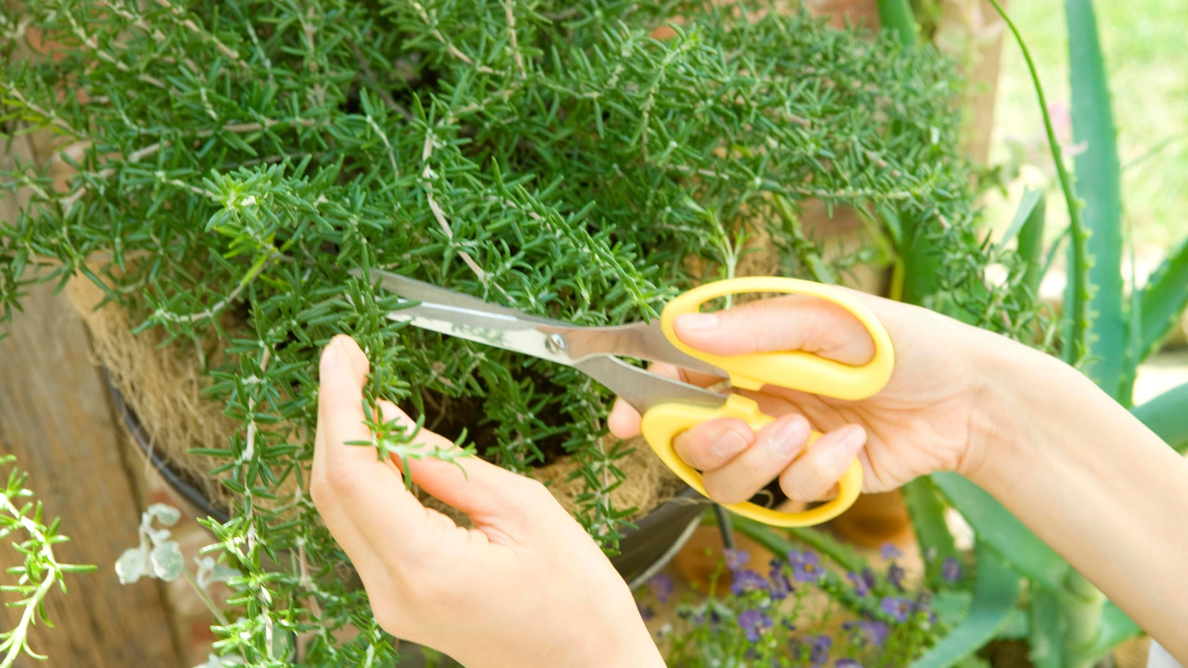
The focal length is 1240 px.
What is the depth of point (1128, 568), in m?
0.426
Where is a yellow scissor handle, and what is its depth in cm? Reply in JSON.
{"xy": [772, 374], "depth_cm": 39.6}
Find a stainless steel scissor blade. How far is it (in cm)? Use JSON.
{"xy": [554, 340], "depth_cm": 38.1}
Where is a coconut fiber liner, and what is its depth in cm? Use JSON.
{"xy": [205, 420], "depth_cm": 44.2}
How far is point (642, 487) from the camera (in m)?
0.458
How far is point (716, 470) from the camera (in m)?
0.417
